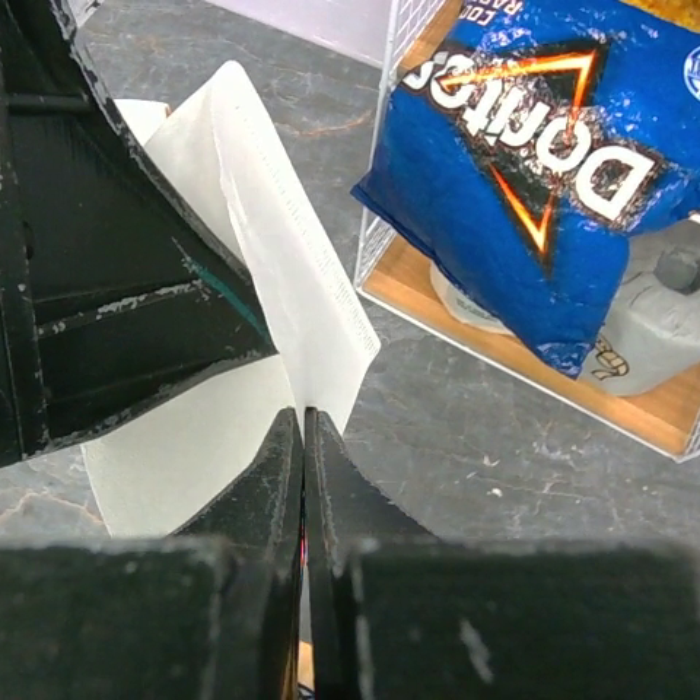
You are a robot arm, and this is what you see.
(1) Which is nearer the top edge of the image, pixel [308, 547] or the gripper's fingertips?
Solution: The gripper's fingertips are closer to the top edge than pixel [308, 547].
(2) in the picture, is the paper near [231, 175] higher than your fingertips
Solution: Yes.
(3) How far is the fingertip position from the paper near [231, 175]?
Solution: About 6.1 cm from the paper near [231, 175].
